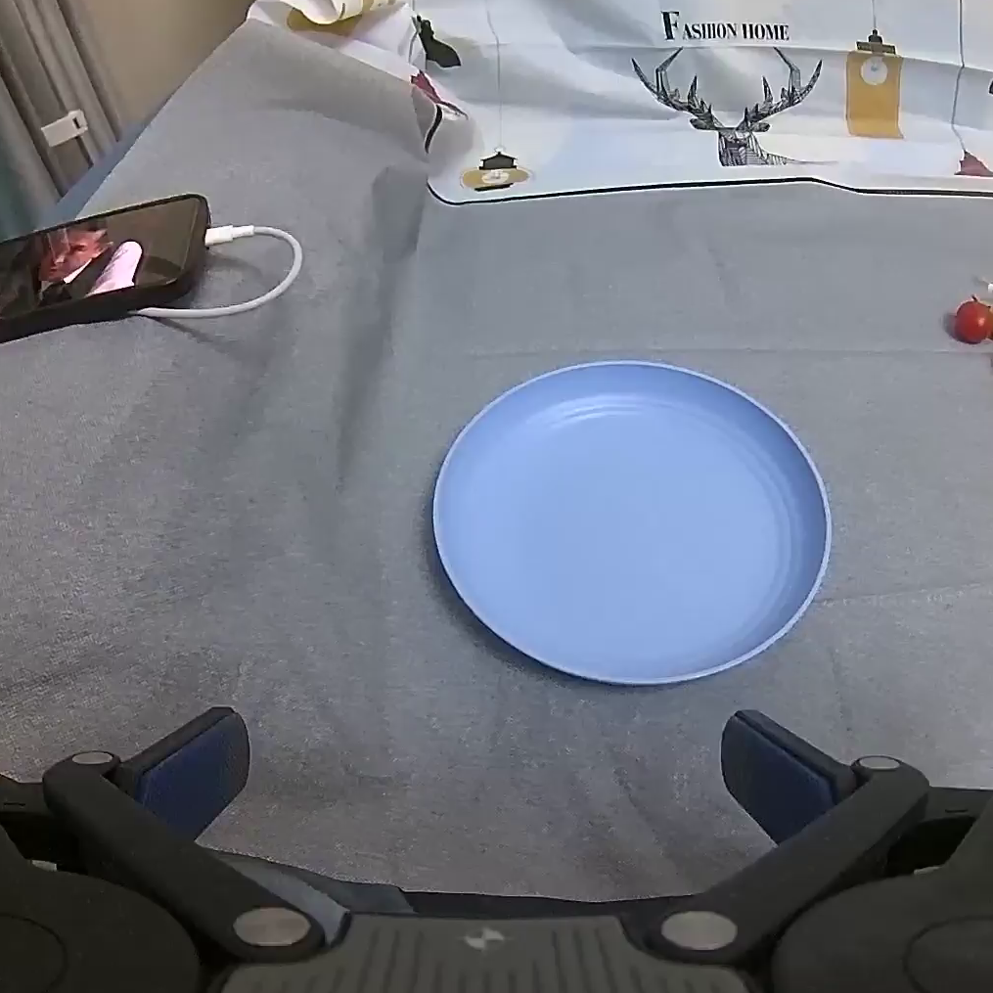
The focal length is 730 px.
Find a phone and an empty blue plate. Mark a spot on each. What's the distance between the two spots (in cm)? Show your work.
Phone: pixel (57, 278), depth ≈ 27.3 cm
Empty blue plate: pixel (502, 513), depth ≈ 37.3 cm
Difference in the image plane ≈ 22.9 cm
Depth difference = 37.3 − 27.3 = 10.0 cm
Total distance = √(difference in the image plane² + depth difference²) = √(22.9² + 10.0²) = 25.0 cm
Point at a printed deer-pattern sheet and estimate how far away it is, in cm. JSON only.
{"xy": [756, 82], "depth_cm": 56.9}
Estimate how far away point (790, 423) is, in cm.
40.7
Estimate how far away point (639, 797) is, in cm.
29.8
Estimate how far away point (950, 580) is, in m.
0.334
